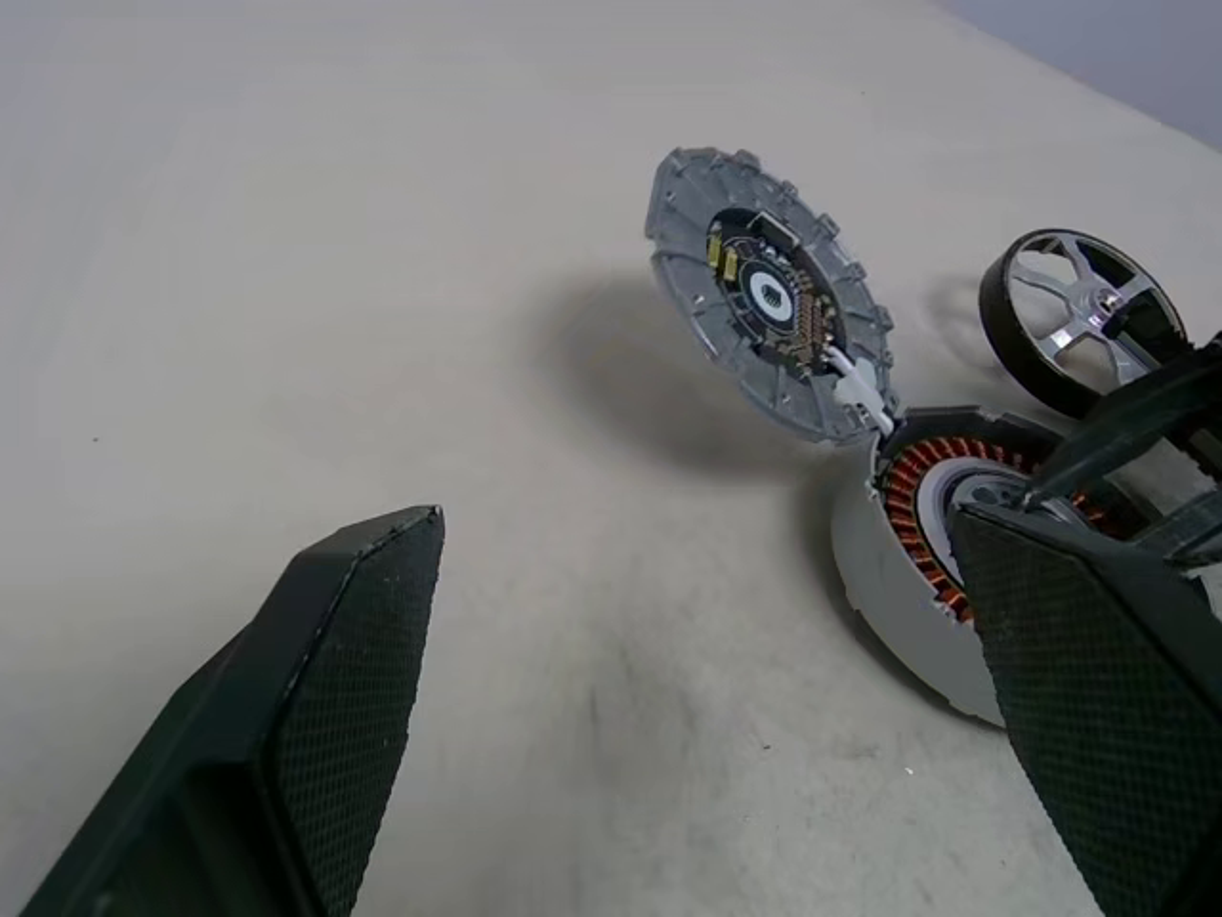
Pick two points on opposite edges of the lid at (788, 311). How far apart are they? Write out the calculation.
Physical size: about 7.4 cm
Edge pixels: (676, 150), (871, 431)
Size in pixels = sqrt((871 - 676)^2 + (431 - 150)^2) = 342 px
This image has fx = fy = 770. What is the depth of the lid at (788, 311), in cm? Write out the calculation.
Distance = focal length * physical size / size in pixels = 770 * 7.4 / 342 = 16.7 cm
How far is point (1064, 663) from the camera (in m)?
0.08
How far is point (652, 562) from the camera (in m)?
0.15
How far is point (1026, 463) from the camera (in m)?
0.18
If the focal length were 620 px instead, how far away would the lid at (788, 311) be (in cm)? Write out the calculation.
Distance = focal length * physical size / size in pixels = 620 * 7.4 / 342 = 13.4 cm
